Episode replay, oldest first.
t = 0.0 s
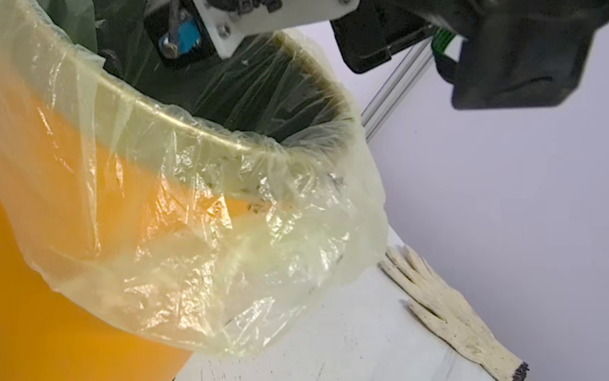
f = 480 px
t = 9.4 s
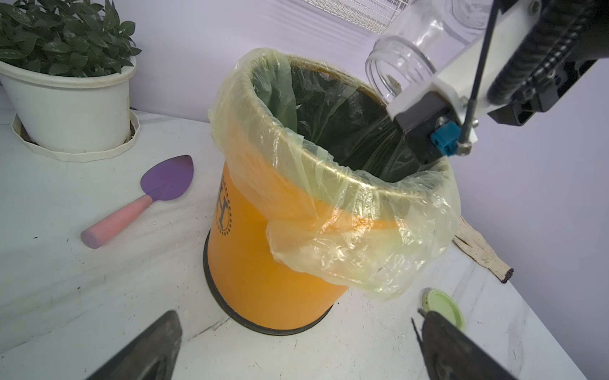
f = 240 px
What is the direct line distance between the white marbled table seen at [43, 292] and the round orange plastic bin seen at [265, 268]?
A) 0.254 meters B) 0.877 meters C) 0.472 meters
A

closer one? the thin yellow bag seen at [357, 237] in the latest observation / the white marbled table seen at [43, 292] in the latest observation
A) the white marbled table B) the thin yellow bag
B

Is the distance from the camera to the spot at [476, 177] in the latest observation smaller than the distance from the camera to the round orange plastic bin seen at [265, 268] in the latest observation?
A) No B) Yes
A

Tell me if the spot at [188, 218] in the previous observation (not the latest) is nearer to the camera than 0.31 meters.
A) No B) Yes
B

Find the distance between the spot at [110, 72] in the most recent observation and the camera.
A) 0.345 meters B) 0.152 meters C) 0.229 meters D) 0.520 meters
A

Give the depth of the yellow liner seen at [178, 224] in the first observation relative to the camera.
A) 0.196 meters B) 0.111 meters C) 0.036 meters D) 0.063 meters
A

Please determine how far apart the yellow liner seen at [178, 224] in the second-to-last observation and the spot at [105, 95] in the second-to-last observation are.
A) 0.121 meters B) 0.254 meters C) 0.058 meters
C

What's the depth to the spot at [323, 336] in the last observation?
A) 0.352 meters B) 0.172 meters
A

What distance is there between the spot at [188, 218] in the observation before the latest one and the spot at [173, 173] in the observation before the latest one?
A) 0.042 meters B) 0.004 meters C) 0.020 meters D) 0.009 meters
C

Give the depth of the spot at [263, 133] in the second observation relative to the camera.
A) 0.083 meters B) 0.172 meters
B

